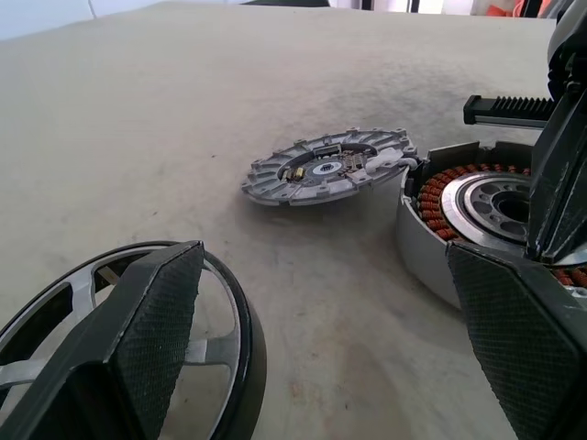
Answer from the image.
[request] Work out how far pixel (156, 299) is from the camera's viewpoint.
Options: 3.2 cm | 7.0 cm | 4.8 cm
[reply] 7.0 cm
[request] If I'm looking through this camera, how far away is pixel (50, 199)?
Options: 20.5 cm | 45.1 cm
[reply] 20.5 cm
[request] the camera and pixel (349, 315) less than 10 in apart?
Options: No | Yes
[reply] Yes
